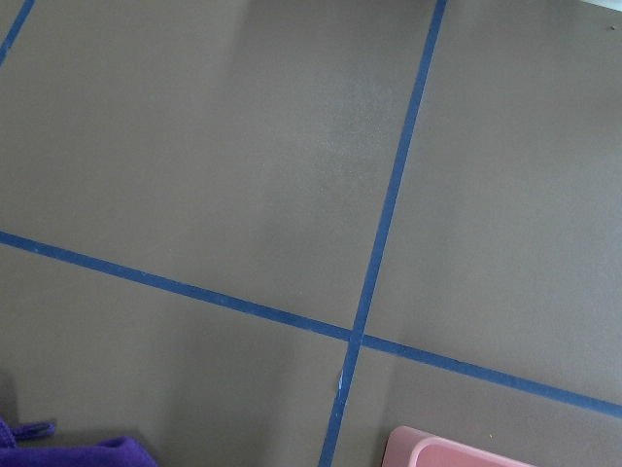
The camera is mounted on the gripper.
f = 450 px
Operator: Find the depth of pixel (583,310). Give it in millimetres.
Robot: 402 mm
Operator: How far away from the viewer does pixel (81,436) sit, in millimetres?
Robot: 362 mm
Operator: Where along the depth axis is pixel (39,220), counting from the camera, in millimetres?
Robot: 402 mm
Operator: What's the z-distance of pixel (285,137) from the camera, in millimetres?
Robot: 430 mm
Operator: Depth to pixel (149,18), please. Give it in millimetres.
Robot: 454 mm
Operator: How far from the camera would you say pixel (456,26) is, in millimetres?
Robot: 466 mm
Operator: Measure pixel (81,436) to pixel (583,310), straight line. Give it in millimetres.
Robot: 442 mm
Operator: Distance of pixel (415,131) from the lens, in millimetres?
Robot: 436 mm
